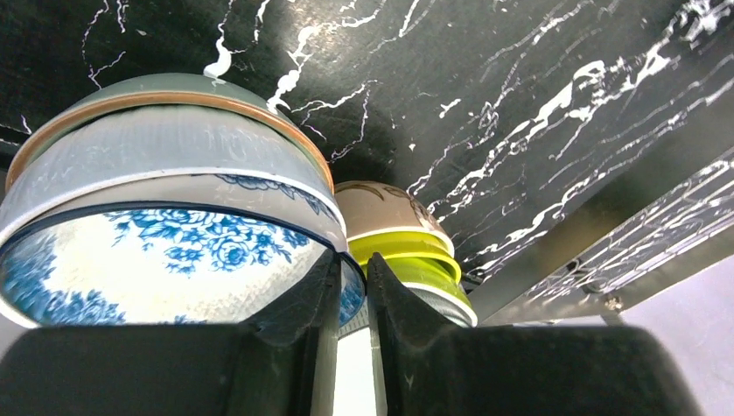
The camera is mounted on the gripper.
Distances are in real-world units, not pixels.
- I want to know how far pixel column 330, row 280 is from pixel column 197, row 278.
- roughly 85 millimetres
- How far does pixel column 353, row 335 lie from the point of view of this shot?
- roughly 177 millimetres
- Am I right that pixel column 644, row 255 is closer to the camera than pixel column 330, row 280, or not? Yes or no?
- no
- Tell me by how much pixel column 197, row 278 is farther from the camera than pixel column 258, row 154.
- roughly 43 millimetres
- Camera distance of pixel column 44, row 320?
- roughly 129 millimetres
